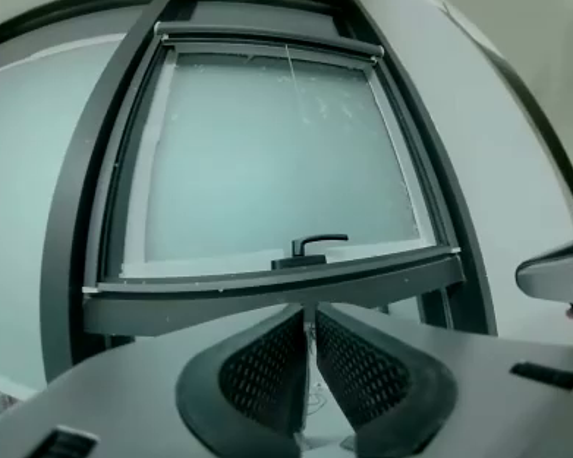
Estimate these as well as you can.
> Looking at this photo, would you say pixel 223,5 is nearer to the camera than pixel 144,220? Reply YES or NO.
NO
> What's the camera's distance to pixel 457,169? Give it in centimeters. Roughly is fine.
50
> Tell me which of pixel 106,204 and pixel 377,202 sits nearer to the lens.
pixel 106,204
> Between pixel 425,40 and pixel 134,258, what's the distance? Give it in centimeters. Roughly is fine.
105
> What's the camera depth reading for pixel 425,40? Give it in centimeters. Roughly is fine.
49
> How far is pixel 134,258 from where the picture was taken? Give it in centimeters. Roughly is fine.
44
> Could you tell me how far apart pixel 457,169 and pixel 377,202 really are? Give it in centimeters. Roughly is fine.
26
